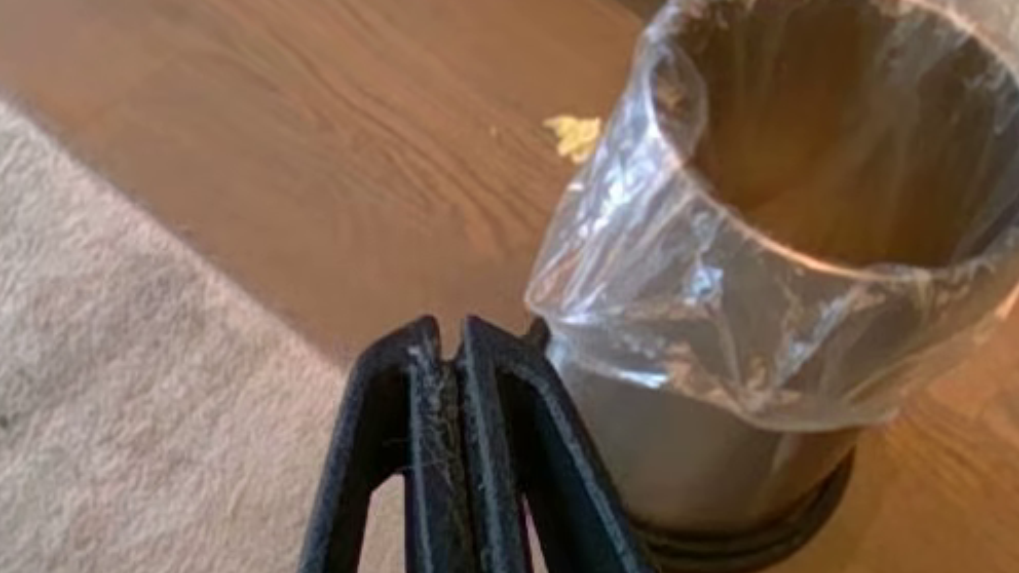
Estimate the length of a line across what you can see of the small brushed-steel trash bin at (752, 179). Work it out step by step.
Actual size ≈ 19.8 cm
Endpoints: (633, 74), (956, 359)
Size in the image = √((956 − 633)² + (359 − 74)²) = 431 px
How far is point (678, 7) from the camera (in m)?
0.663
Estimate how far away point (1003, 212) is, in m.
0.650
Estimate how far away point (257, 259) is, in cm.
96.4
